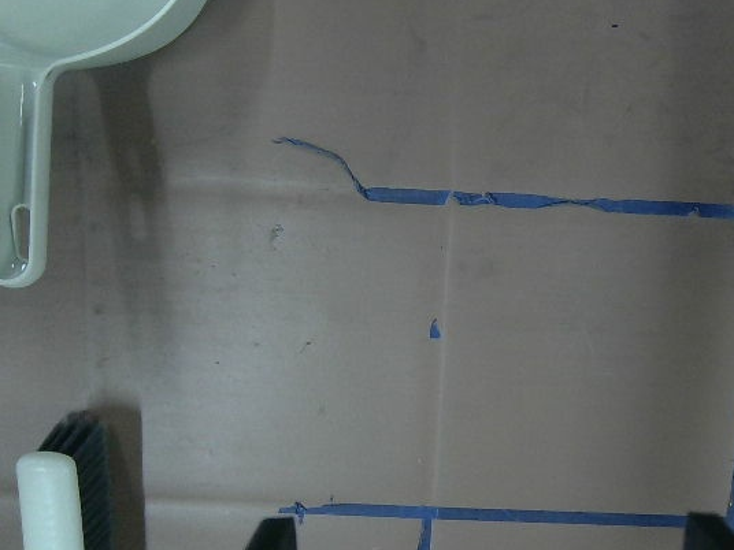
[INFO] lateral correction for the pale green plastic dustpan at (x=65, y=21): left
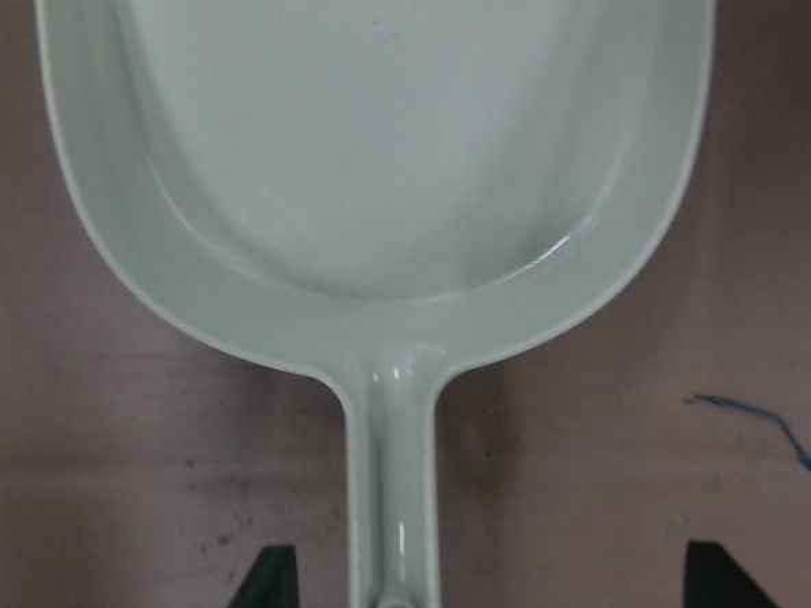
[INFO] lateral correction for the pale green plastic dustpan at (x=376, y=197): left
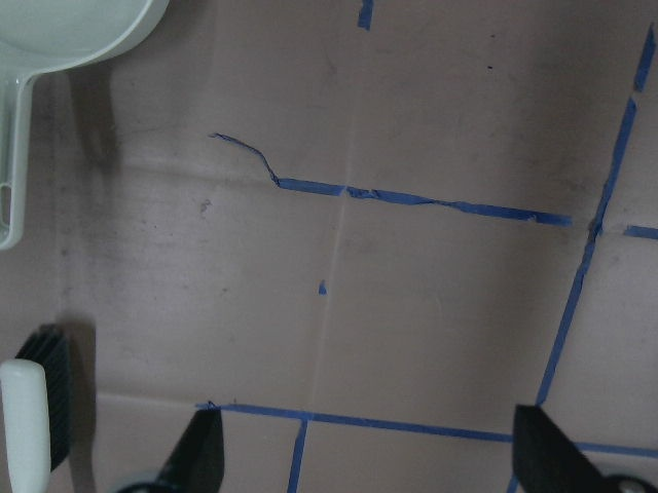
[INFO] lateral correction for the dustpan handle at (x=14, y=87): left
